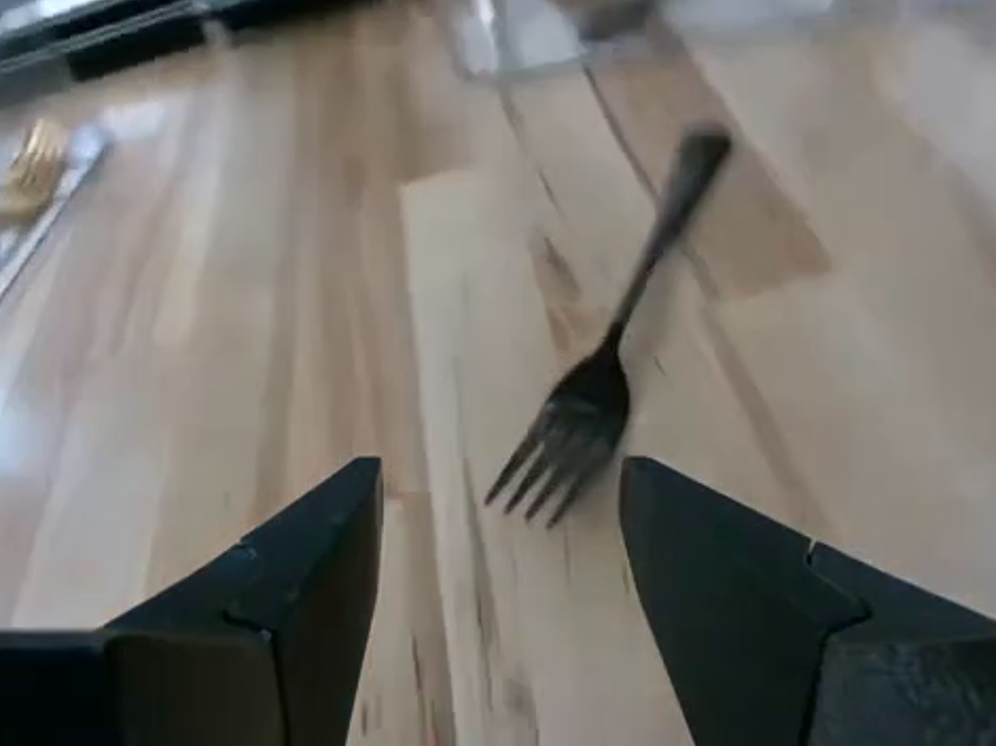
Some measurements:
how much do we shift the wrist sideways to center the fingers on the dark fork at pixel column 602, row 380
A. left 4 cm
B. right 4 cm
B
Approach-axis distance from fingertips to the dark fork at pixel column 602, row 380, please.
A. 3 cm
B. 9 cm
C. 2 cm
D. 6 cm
B
